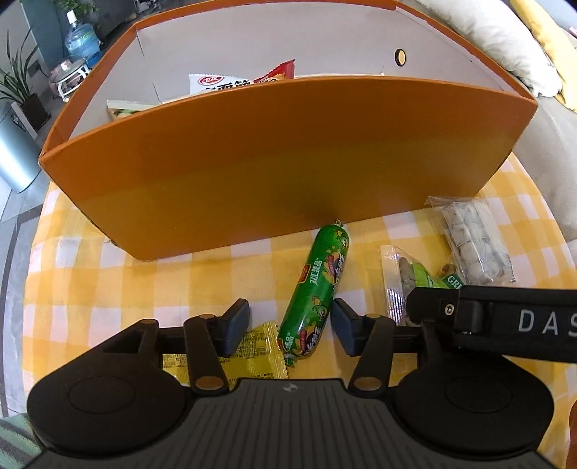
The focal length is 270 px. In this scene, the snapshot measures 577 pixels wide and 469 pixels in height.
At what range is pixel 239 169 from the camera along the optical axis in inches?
4.72

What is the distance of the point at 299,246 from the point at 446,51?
229mm

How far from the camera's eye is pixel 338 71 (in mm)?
283

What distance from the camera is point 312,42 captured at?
0.794 feet

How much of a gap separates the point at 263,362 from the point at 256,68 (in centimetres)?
29.3

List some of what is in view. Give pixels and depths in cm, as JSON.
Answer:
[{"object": "orange box", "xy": [273, 173], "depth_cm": 12.8}, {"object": "checked tablecloth", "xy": [108, 281], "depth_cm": 16.9}, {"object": "green sausage stick", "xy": [317, 294], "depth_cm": 14.8}, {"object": "yellow packet", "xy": [252, 355], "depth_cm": 14.2}]

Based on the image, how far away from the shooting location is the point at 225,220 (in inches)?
6.10

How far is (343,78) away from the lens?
0.288 feet

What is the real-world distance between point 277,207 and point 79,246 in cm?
17.8

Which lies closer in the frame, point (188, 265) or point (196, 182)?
point (196, 182)

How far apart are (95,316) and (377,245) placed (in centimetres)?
21.5

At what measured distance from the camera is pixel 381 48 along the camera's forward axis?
25.3cm

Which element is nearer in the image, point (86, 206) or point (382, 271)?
point (86, 206)

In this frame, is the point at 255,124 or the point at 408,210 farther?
the point at 408,210

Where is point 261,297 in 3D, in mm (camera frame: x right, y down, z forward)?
(-18, 36, 168)

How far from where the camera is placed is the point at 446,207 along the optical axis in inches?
7.01

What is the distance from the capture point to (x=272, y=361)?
140 mm

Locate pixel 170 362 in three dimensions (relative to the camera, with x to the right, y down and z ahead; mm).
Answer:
(-69, 69, 132)
